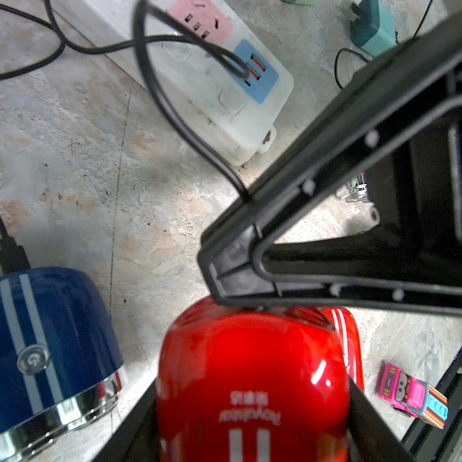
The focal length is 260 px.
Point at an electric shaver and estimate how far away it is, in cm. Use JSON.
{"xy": [251, 380], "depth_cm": 6.9}
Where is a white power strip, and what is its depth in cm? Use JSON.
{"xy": [228, 120], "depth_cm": 16.7}
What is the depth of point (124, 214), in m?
0.156
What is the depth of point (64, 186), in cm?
14.4
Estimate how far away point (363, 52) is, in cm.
30.4
